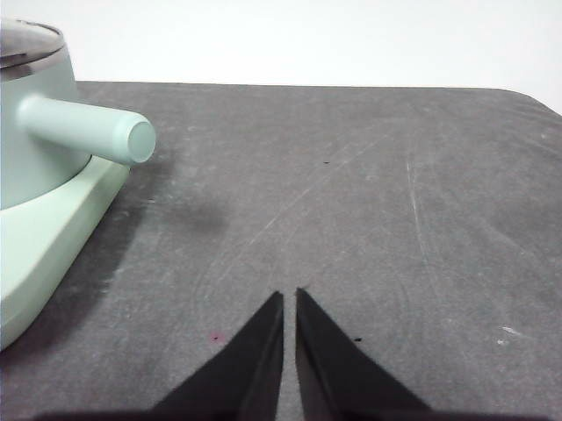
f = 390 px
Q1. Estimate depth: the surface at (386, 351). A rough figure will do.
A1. 25 centimeters

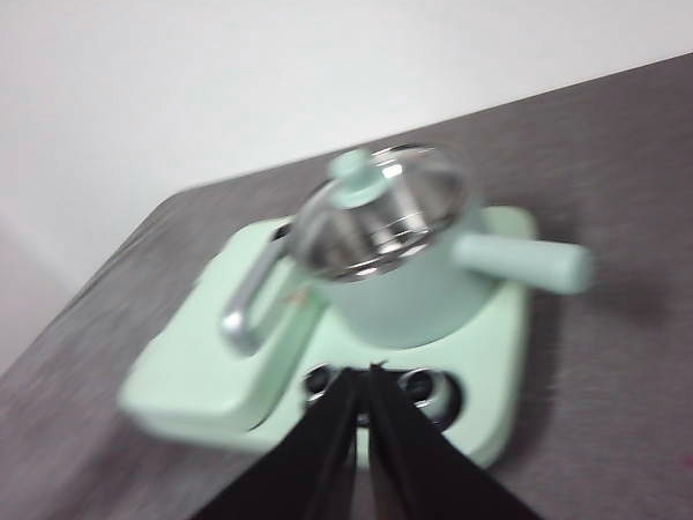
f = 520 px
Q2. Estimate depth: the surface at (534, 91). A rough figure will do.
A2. 72 centimeters

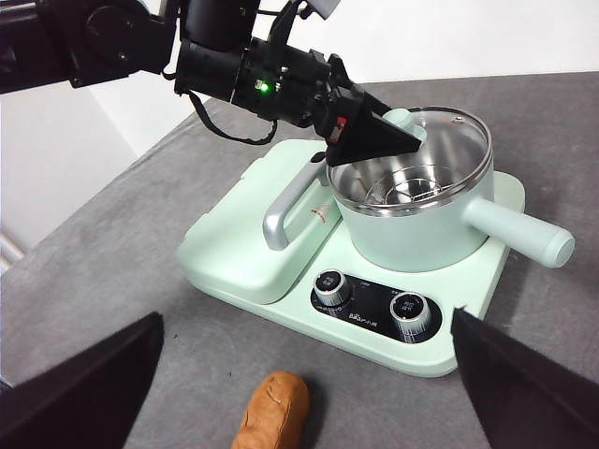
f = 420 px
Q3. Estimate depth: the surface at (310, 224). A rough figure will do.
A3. 48 centimeters

